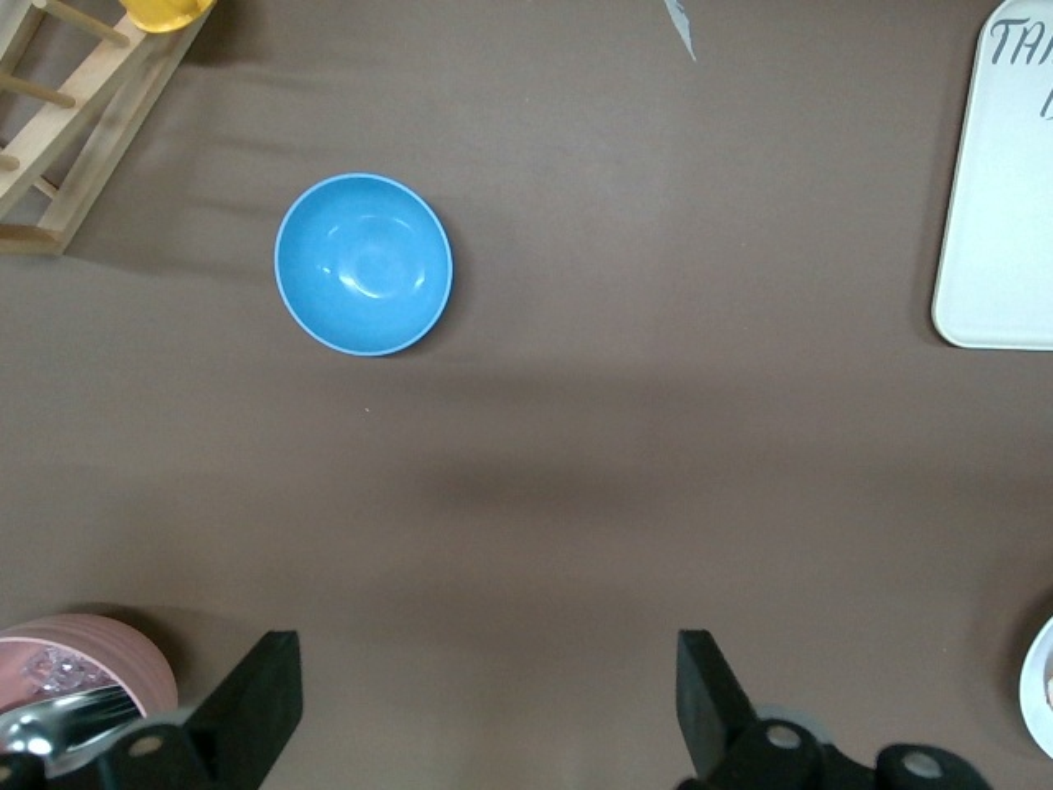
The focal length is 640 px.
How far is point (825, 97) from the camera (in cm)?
49.6
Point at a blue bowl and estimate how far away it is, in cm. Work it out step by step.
Position in the image: (364, 262)
Edge pixels: (363, 173), (363, 354)
Size in pixels = 354 - 173 = 181 px
Actual size ≈ 13.8 cm
Distance from the camera = focal length · actual size / size in pixels = 640 · 13.8 / 181 = 48.8 cm
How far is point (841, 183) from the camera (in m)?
0.509
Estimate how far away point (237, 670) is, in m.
0.128
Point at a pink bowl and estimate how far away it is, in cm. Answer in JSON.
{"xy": [104, 641], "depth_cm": 54.9}
